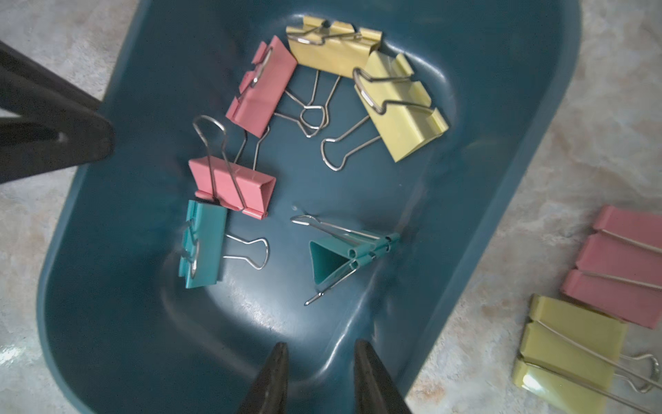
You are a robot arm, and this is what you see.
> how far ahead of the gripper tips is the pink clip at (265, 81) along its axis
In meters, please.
Around 0.098 m forward.
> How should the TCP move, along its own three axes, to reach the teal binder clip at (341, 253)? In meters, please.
Shift 0.009 m right, 0.024 m up and 0.031 m forward.
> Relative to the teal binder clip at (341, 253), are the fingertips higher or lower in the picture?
In the picture, the fingertips appear lower than the teal binder clip at (341, 253).
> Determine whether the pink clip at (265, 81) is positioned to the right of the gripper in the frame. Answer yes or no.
no
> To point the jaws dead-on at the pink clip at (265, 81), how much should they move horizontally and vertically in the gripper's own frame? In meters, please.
The sideways and vertical offset from the gripper's axis to the pink clip at (265, 81) is 0.035 m left and 0.095 m up.
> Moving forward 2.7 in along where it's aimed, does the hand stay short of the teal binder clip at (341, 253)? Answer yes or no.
no
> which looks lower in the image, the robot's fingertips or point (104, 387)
In the image, point (104, 387) appears lower than the robot's fingertips.
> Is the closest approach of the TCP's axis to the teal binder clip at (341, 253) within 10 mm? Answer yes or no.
no
